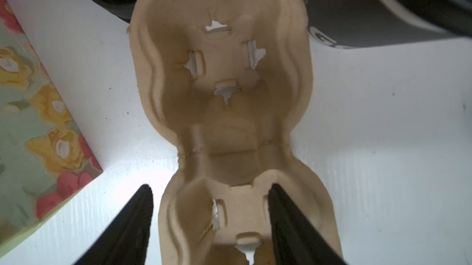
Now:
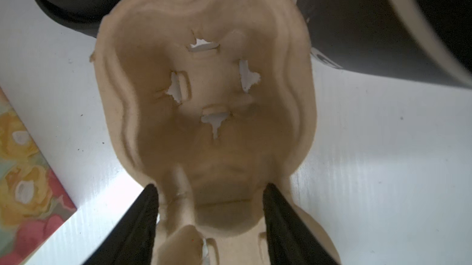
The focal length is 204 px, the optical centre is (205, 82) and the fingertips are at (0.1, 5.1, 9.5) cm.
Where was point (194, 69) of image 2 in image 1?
[209, 48]
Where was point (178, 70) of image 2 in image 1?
[195, 49]
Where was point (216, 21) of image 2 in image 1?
[229, 3]
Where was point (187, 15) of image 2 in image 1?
out of view
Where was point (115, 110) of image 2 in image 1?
[145, 73]
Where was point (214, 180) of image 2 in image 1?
[226, 136]
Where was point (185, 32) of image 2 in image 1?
[203, 13]
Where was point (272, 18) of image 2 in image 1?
out of view
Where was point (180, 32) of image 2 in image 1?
[198, 13]
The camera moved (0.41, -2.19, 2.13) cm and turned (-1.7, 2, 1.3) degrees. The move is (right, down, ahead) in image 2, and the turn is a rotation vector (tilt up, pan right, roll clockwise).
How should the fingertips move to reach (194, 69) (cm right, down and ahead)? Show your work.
Match in image 1: (209, 48)
Lens distortion: small
With the camera's turn undone = (209, 48) rotated by (1.7, -2, -1.3) degrees = (201, 42)
Shift in y = 42 − 69 = -27 px
Pixels from centre = 42 − 82 = -40 px
Depth = (focal length × move down − pixels from centre × move ahead) ÷ shift = (204 × (-2.19) − (-40) × 2.13) ÷ (-27) = (-446.76 − (-85.2)) ÷ (-27) = -361.56 ÷ (-27) = 13.4 cm
Right of the camera = (x − centre x) × depth ÷ focal length = (194 − 205) × 13.4 ÷ 204 = -0.7 cm
Down from the camera = (y − centre y) × depth ÷ focal length = (69 − 82) × 13.4 ÷ 204 = -0.9 cm
From the fingertips = (right, down, depth) − fingertips = (-0.7, -0.9, 13.4) − (0.1, 5.1, 9.5) = (-0.8, -6.0, 3.9) cm
Between the fingers? no
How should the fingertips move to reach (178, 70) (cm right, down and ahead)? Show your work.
Match in image 1: (195, 49)
Lens distortion: small
With the camera's turn undone = (195, 49) rotated by (1.7, -2, -1.3) degrees = (187, 43)
Shift in y = 43 − 70 = -27 px
Pixels from centre = 43 − 82 = -39 px
Depth = (focal length × move down − pixels from centre × move ahead) ÷ shift = (204 × (-2.19) − (-39) × 2.13) ÷ (-27) = (-446.76 − (-83.07)) ÷ (-27) = -363.69 ÷ (-27) = 13.5 cm
Right of the camera = (x − centre x) × depth ÷ focal length = (178 − 205) × 13.5 ÷ 204 = -1.8 cm
Down from the camera = (y − centre y) × depth ÷ focal length = (70 − 82) × 13.5 ÷ 204 = -0.8 cm
From the fingertips = (right, down, depth) − fingertips = (-1.8, -0.8, 13.5) − (0.1, 5.1, 9.5) = (-1.9, -5.9, 4.0) cm
Between the fingers? no
